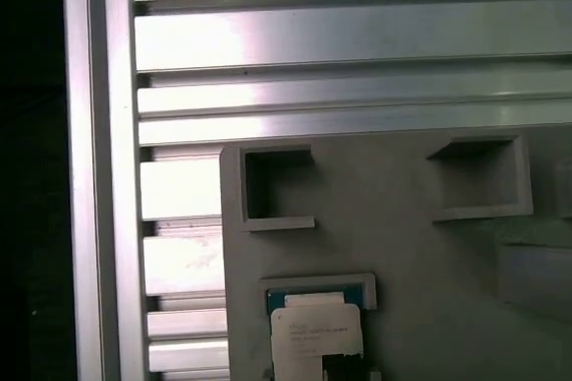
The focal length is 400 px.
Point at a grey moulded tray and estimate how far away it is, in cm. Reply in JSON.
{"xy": [483, 170], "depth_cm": 20.1}
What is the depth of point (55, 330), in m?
1.018
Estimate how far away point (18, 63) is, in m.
1.032
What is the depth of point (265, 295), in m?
0.192
